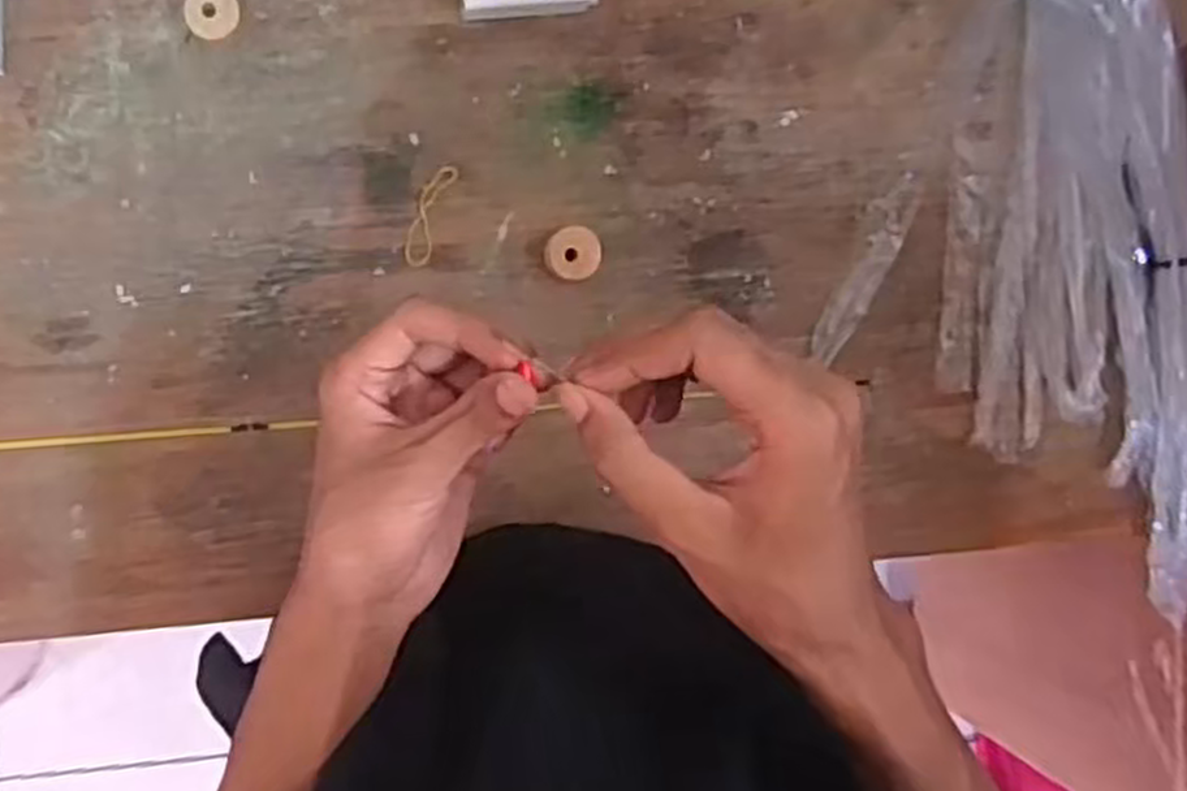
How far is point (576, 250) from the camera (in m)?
0.633
